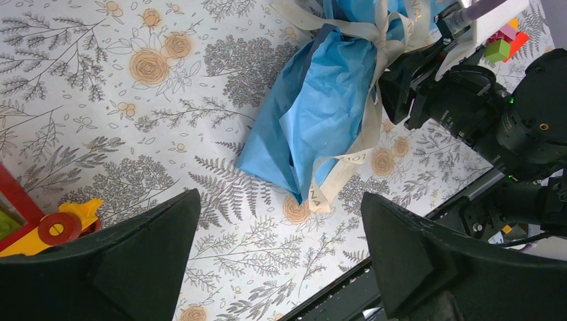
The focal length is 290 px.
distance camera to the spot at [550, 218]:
0.404 m.
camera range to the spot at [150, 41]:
0.315 m.
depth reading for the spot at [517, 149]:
0.219 m.
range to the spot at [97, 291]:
0.069 m.
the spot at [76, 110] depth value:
0.288 m.
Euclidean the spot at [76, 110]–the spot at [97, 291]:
0.287 m.
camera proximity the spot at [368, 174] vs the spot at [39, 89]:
The spot at [39, 89].
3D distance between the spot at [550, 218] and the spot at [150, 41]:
0.573 m.
